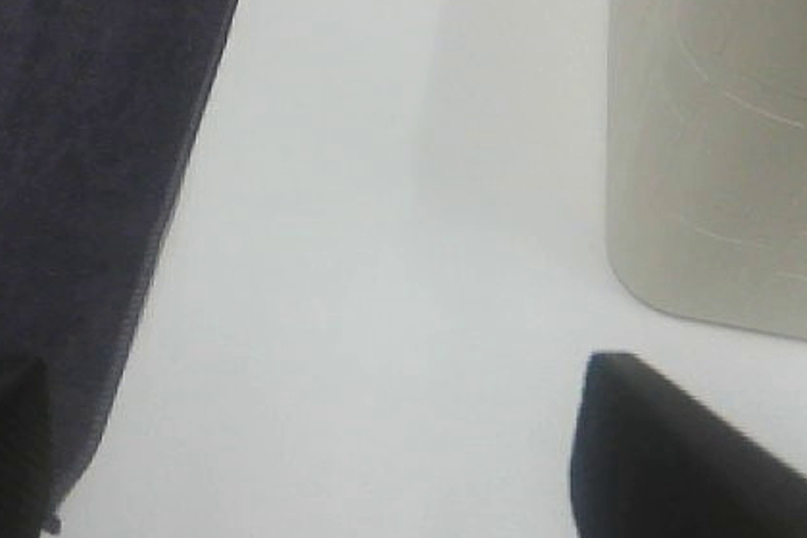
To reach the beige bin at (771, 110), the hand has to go right.
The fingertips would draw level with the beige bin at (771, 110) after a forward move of 18 centimetres.
